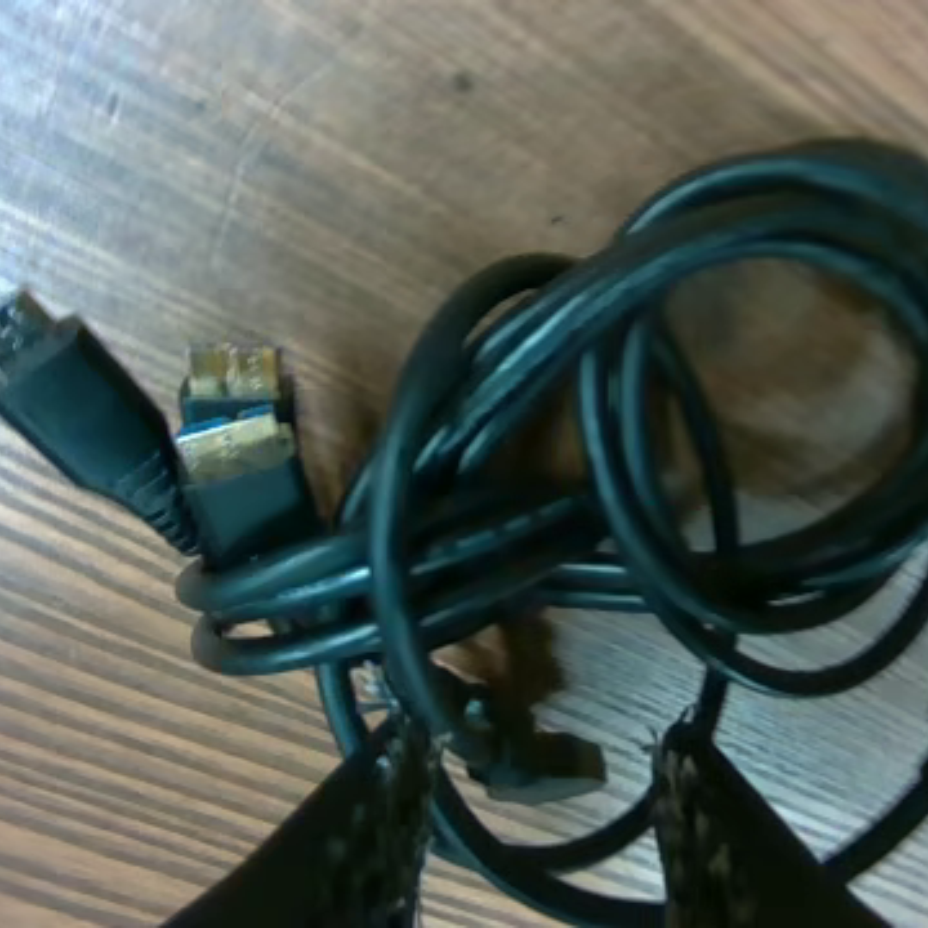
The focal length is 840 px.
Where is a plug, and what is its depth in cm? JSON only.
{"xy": [55, 385], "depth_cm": 10.6}
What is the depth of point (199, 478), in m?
0.108
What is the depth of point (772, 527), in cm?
18.1
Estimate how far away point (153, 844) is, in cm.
19.7
